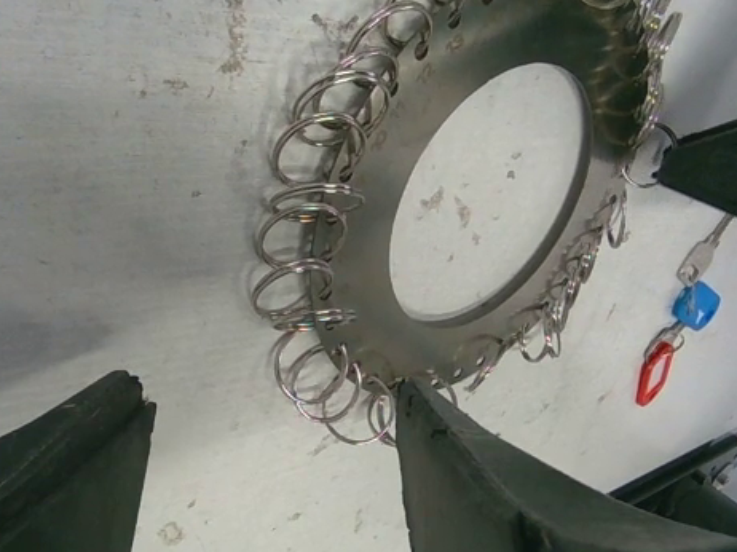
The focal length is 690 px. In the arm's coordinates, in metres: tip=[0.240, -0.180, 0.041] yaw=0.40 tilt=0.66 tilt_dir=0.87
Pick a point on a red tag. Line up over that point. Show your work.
Red tag: at (654, 372)
Where the gripper would land: (194, 311)
Error right in the picture ≈ 0.267 m
Error up in the picture ≈ -0.143 m
Picture right, in the arm's axes = (cos(yaw), sin(yaw)) = (cos(0.40), sin(0.40)) = (0.921, 0.389)
Picture up, in the arm's axes = (-sin(yaw), cos(yaw)) = (-0.389, 0.921)
Move = error right × picture right + error up × picture up = 0.267 × (0.921, 0.389) + (-0.143) × (-0.389, 0.921) = (0.302, -0.028) m
Target = tip + move = (0.240, -0.180) + (0.302, -0.028) = (0.542, -0.208) m
Length of the move = √(0.302² + (-0.028)²) = 0.303 m
Lined up before moving (within 0.02 m)? 0.303 ≥ 0.02, so no
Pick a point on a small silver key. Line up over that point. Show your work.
Small silver key: at (696, 264)
Where the gripper would land: (194, 311)
Error right in the picture ≈ 0.264 m
Error up in the picture ≈ -0.074 m (measured parallel to the ground, though from here the point appears above the landing spot)
Picture right, in the arm's axes = (cos(yaw), sin(yaw)) = (cos(0.40), sin(0.40)) = (0.921, 0.389)
Picture up, in the arm's axes = (-sin(yaw), cos(yaw)) = (-0.389, 0.921)
Move = error right × picture right + error up × picture up = 0.264 × (0.921, 0.389) + (-0.074) × (-0.389, 0.921) = (0.272, 0.035) m
Target = tip + move = (0.240, -0.180) + (0.272, 0.035) = (0.512, -0.145) m
Length of the move = √(0.272² + 0.035²) = 0.274 m
Lined up before moving (within 0.02 m)? 0.274 ≥ 0.02, so no
